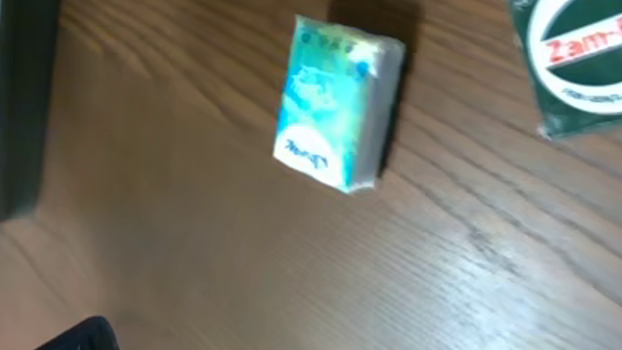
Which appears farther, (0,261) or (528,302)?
(0,261)

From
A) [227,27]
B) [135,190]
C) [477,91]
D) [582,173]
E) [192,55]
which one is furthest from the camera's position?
[135,190]

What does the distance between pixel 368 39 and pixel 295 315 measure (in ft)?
0.591

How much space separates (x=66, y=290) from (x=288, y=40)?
0.353 m

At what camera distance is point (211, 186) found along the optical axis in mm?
350

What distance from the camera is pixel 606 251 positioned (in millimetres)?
203

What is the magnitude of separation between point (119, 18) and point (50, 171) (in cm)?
17.6

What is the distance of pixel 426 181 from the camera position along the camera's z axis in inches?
9.85

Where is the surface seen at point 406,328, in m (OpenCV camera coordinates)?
(0.051, 0.081, 0.273)

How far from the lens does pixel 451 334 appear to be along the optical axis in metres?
0.257

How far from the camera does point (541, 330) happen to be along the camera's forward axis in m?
0.227

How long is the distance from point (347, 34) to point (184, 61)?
0.495ft

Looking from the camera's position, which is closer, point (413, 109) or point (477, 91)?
point (477, 91)

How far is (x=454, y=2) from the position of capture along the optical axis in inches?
8.83

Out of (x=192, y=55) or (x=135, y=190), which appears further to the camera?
(x=135, y=190)

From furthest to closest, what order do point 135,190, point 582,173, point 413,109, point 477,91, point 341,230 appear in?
point 135,190, point 341,230, point 413,109, point 477,91, point 582,173

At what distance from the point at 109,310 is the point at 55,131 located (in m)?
0.159

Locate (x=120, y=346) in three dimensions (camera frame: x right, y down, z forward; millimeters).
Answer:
(-33, 30, 95)

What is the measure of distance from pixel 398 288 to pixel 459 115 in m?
0.098

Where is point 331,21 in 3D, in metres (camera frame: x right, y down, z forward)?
(0.011, -0.080, 0.268)

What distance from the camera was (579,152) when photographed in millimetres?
202

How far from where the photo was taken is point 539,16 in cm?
18.1

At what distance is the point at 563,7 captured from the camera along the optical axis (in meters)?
0.175
